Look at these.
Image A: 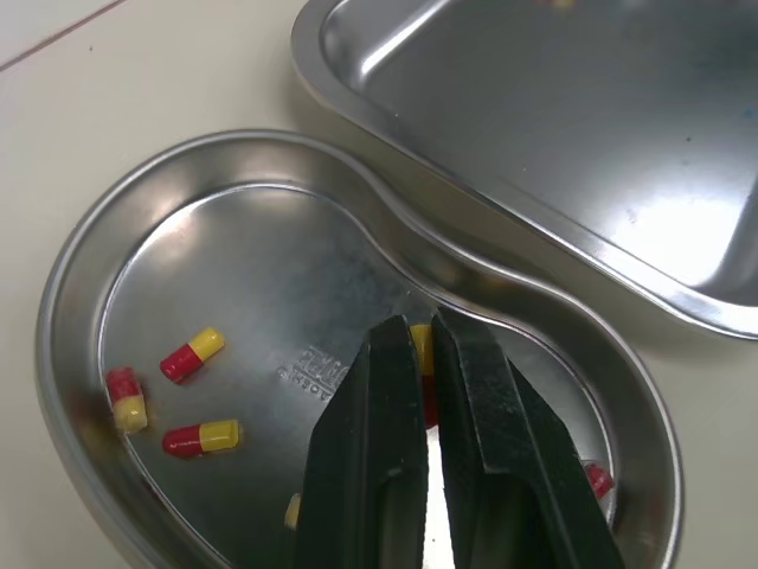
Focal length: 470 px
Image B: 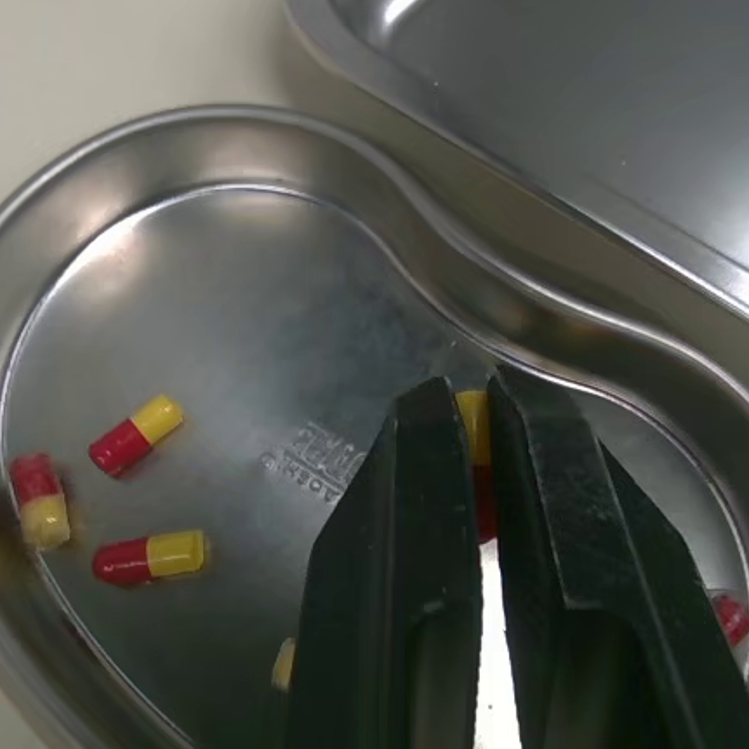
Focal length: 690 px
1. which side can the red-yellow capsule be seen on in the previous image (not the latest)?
left
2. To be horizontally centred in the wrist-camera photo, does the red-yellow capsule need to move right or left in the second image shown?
right
